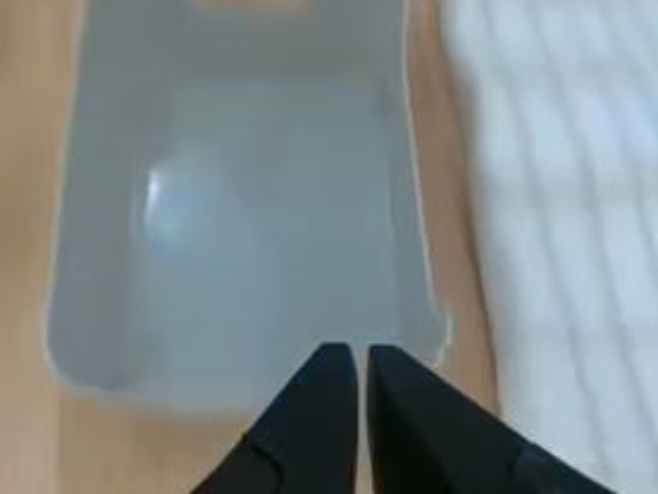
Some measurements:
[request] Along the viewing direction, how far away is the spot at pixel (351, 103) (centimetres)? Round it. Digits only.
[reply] 38
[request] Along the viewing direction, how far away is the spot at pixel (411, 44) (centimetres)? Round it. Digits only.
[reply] 40
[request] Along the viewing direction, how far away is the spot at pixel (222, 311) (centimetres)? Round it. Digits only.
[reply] 34
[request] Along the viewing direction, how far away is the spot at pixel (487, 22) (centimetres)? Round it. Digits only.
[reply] 38
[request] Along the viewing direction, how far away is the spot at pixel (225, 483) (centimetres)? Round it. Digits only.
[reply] 7
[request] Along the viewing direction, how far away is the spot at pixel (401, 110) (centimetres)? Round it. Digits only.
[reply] 36
